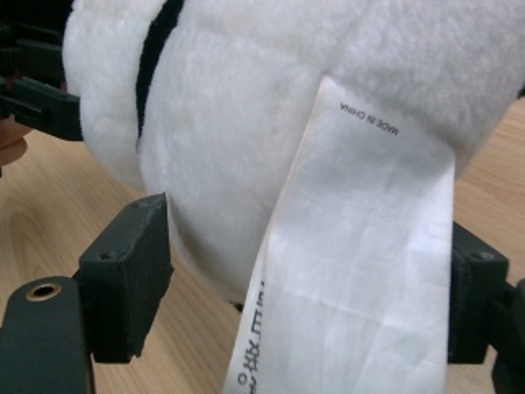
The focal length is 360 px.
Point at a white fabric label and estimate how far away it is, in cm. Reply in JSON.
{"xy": [366, 247], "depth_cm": 6.6}
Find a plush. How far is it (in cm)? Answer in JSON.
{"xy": [243, 123], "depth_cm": 10.0}
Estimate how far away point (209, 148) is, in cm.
11.0
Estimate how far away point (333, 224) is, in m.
0.068
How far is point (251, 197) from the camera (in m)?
0.102
